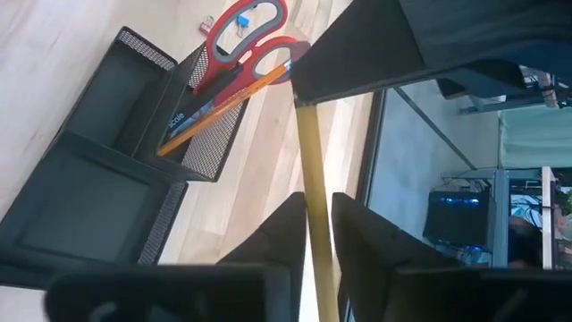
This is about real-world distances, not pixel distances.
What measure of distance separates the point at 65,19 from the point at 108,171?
134mm

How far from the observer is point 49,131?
237 mm

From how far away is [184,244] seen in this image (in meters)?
0.309

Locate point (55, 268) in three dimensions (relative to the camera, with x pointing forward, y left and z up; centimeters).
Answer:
(23.5, 18.6, -8.8)

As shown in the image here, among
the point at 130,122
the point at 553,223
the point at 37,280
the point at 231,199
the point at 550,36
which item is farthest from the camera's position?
the point at 553,223

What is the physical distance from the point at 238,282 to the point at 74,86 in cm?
28.8

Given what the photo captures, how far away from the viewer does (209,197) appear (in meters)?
0.332

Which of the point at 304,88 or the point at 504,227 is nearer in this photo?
the point at 304,88

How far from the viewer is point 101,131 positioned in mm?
263

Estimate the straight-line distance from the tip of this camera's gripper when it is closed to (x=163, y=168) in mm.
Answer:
170

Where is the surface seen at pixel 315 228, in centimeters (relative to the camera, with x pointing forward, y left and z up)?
(10.5, -1.1, -2.5)

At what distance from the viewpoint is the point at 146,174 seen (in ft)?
0.895

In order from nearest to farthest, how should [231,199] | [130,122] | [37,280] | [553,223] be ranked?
[37,280] → [130,122] → [231,199] → [553,223]

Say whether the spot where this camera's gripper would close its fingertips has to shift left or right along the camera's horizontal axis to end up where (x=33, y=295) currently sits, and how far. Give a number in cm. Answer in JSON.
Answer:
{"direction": "left", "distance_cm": 4.2}

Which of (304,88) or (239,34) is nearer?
(304,88)

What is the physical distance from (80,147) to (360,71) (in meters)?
0.243

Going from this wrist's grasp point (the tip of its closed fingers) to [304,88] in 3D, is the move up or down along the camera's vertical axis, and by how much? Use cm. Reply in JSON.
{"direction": "up", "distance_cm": 4.3}

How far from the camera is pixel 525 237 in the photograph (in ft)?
7.598

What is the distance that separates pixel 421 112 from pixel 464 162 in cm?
130.9

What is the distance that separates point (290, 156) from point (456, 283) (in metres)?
0.381

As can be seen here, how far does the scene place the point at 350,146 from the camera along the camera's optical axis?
519mm

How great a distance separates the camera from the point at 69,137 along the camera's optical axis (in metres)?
0.224

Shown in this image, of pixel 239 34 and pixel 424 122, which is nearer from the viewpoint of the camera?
pixel 239 34

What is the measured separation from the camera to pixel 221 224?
340 millimetres

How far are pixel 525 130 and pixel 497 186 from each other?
163.1cm

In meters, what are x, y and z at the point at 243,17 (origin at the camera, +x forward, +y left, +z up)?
(0.370, 0.053, 0.182)

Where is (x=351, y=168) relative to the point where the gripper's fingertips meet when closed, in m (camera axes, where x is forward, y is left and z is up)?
(0.409, -0.108, 0.004)
